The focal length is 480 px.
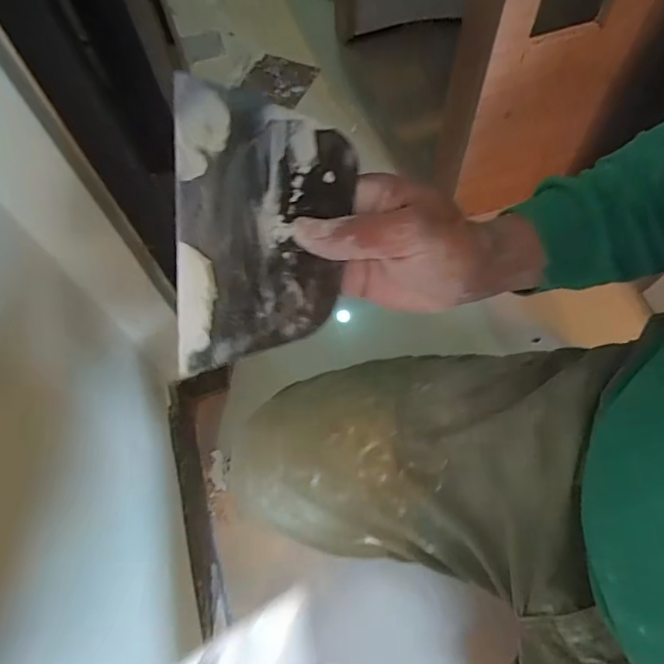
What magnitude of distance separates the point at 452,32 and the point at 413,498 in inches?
44.40

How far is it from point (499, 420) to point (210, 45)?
1.196 metres

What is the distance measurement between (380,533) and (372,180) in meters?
0.285

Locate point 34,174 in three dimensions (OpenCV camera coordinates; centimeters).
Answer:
(-22.5, -11.9, 36.6)

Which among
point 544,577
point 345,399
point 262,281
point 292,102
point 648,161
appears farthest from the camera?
point 292,102

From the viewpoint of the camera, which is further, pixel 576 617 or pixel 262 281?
pixel 576 617

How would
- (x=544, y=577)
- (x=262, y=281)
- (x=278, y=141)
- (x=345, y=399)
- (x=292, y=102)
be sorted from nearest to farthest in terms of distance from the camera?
(x=278, y=141)
(x=262, y=281)
(x=544, y=577)
(x=345, y=399)
(x=292, y=102)

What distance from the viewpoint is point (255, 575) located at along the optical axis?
25.51 inches

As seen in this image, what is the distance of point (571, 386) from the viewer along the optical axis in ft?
1.237

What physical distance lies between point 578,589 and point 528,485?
0.075m

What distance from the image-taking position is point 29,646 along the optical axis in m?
0.394

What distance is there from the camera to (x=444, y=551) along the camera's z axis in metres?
0.394

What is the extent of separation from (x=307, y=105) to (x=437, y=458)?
94.8cm

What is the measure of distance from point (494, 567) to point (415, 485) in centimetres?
8.4

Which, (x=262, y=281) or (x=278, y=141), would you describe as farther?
(x=262, y=281)

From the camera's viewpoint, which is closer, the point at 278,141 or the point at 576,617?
the point at 278,141

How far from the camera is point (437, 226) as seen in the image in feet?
0.890

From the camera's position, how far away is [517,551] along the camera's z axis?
367mm

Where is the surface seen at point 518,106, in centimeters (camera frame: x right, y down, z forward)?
(26.9, -32.5, 69.8)

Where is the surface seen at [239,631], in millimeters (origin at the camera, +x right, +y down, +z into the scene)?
(-32, 102, 165)

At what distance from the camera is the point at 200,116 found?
22.0 cm

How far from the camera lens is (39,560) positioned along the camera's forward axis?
0.422 metres

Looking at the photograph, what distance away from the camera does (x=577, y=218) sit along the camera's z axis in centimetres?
31.5
